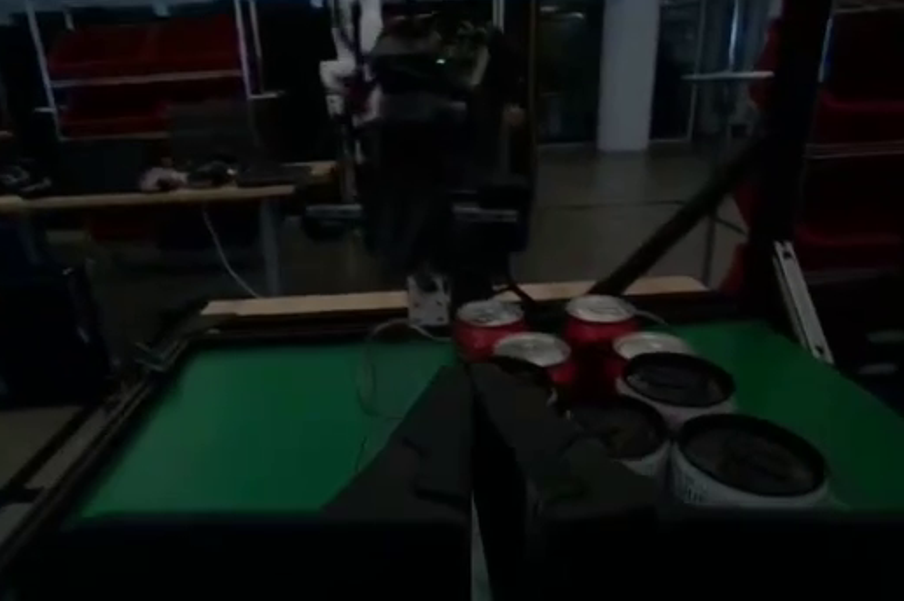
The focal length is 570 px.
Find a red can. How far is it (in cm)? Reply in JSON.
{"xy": [600, 313], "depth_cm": 46.6}
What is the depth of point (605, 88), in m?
4.640
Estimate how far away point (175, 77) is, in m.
3.288
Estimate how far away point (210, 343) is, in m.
0.735
